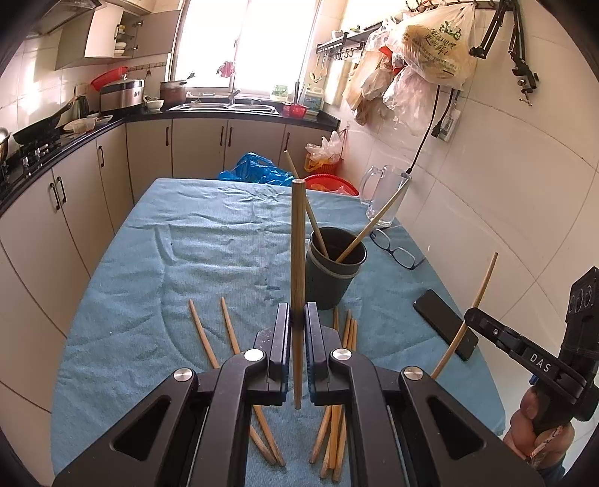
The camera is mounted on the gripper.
i need the depth for the dark cup holder at (334, 274)
(Unit: centimeters) Just the number. Answer: 29.0
What distance separates the upright chopstick at (298, 244) from the camera? (Unit: centimeters) Just the number. Answer: 10.5
Give me the depth of the point at (213, 182). (Unit: centimeters) Just the number. Answer: 57.4
What's the range from the camera to the blue cloth at (210, 247)? (Unit: centimeters) Just the number. Answer: 38.9
how far away is the point at (186, 360) from the camera in this shot
(Unit: centimeters) Just the number. Answer: 23.2
